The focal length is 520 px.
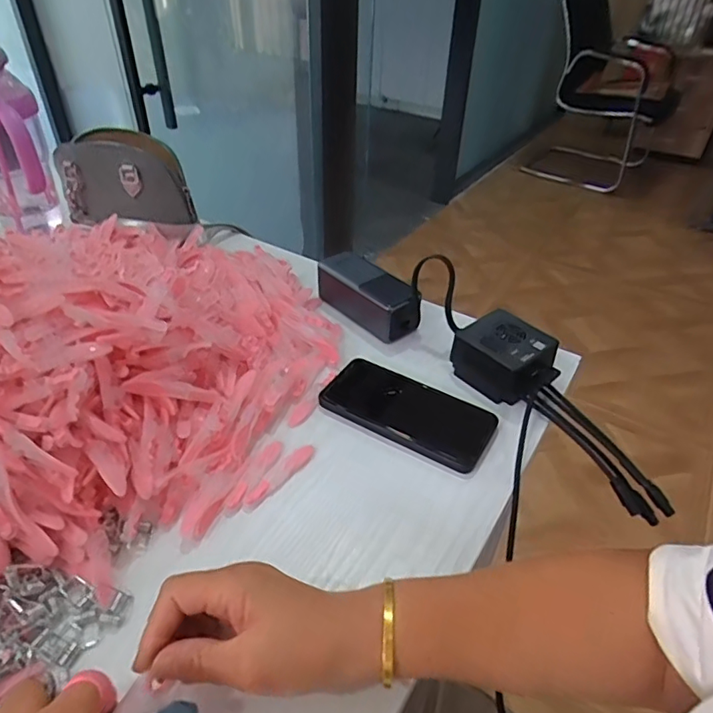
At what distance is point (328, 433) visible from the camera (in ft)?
1.585

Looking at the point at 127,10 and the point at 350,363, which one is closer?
the point at 350,363

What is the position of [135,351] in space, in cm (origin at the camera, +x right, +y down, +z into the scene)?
(-18.8, -0.4, 44.4)

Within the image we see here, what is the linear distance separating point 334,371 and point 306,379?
34mm

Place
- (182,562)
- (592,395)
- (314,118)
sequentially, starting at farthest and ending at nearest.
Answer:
(592,395) → (314,118) → (182,562)

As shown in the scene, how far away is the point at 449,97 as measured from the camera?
233.1 centimetres

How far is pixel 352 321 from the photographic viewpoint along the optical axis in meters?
0.613

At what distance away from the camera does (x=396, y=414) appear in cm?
48.5

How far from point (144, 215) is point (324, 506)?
1.633 feet

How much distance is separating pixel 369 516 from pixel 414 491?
4.4 centimetres

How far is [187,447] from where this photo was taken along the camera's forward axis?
43.1 centimetres

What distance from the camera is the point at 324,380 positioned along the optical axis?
52.7 cm

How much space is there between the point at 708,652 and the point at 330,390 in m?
0.338

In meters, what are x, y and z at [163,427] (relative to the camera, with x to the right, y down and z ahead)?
(-0.159, 0.058, 0.431)

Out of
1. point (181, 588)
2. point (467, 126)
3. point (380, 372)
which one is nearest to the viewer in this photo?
point (181, 588)

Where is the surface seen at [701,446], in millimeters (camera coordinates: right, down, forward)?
(1051, 275, 1594)

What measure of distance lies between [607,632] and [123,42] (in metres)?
2.117

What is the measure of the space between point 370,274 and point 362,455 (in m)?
0.234

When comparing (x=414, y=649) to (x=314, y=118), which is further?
(x=314, y=118)

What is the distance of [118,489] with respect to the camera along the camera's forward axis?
368 mm

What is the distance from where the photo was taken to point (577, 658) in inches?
11.81

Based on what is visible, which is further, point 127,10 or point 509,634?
point 127,10

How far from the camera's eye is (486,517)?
0.413 metres
